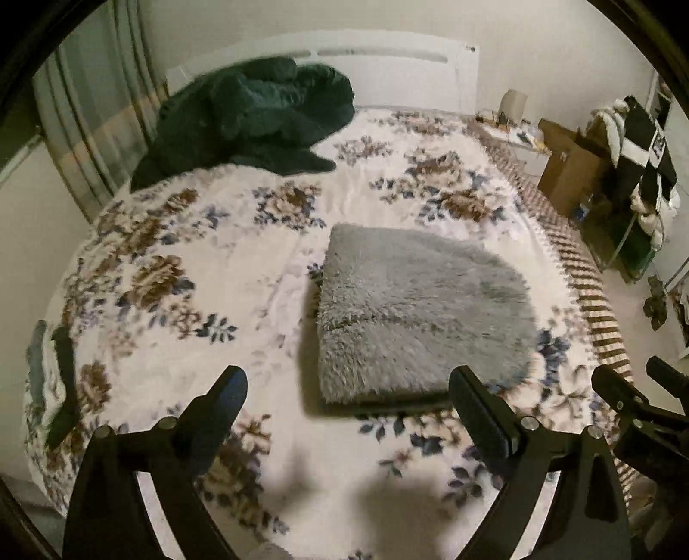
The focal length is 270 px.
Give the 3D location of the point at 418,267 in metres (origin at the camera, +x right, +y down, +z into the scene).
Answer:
(0.080, -0.028, 0.284)

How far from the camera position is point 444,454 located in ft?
0.929

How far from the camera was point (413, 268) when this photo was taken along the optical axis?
11.14 inches

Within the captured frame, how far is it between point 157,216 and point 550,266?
98.2 centimetres

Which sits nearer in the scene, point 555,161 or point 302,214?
point 302,214

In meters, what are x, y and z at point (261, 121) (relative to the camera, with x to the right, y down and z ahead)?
(-0.247, -0.500, 0.627)

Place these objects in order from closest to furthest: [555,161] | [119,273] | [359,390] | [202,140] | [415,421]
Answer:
[359,390] < [415,421] < [119,273] < [202,140] < [555,161]

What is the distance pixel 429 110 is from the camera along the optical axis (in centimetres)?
103.6

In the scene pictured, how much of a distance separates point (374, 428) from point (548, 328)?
0.350 meters

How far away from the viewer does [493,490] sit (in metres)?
0.237

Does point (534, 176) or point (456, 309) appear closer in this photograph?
point (456, 309)

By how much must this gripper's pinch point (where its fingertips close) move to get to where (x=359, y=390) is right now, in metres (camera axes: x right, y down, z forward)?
(0.013, 0.053, 0.095)

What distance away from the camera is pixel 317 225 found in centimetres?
52.1

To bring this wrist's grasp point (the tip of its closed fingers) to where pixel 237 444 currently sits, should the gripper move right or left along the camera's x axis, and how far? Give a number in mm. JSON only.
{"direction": "left", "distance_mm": 148}

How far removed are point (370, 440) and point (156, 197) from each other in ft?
2.781

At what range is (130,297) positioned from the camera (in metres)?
0.426

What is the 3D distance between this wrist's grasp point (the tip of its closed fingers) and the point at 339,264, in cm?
17.7

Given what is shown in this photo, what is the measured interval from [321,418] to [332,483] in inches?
3.64

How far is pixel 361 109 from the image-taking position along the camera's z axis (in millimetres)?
997

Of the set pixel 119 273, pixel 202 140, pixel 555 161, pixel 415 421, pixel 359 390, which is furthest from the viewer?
pixel 555 161

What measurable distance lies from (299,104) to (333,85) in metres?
0.249

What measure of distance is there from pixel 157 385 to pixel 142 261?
31.5cm

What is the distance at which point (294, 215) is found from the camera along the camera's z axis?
542 millimetres

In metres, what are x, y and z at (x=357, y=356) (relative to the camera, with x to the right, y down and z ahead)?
(0.010, 0.058, 0.239)

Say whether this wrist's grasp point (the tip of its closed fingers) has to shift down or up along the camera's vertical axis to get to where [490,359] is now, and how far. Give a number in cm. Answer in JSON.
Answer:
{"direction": "down", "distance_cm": 3.2}

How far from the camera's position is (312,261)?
46.7 cm
